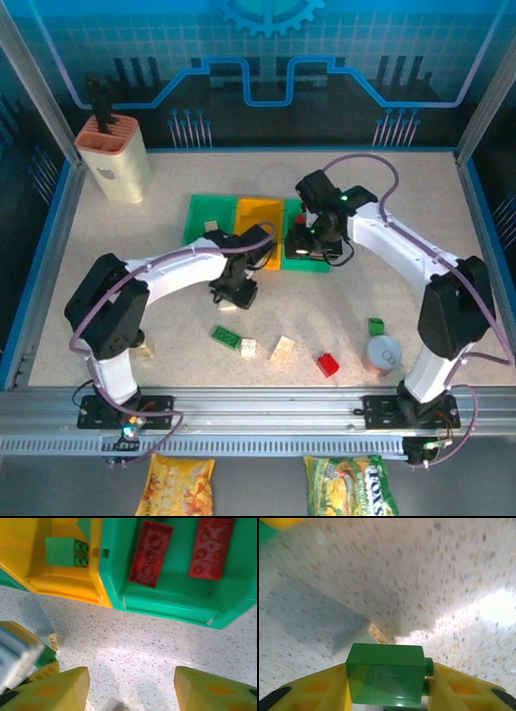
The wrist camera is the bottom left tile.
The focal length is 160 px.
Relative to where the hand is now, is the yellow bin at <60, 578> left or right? Looks like left.
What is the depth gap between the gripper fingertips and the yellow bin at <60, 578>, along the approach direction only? Around 13.4 cm forward.
